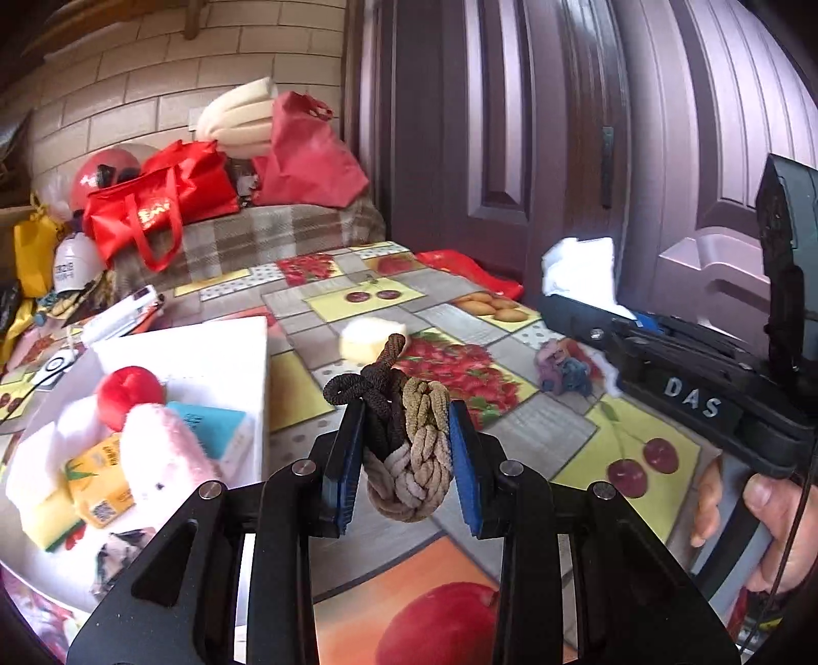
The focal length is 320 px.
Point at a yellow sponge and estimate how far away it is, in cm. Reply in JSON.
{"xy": [366, 338], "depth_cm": 31.0}
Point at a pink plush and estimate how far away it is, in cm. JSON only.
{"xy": [159, 466], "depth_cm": 11.8}
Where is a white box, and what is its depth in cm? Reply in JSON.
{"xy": [215, 348], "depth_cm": 29.9}
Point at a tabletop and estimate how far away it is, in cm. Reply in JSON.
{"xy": [537, 435], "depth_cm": 22.1}
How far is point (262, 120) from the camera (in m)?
0.629
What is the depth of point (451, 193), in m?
0.878
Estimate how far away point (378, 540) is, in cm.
14.8
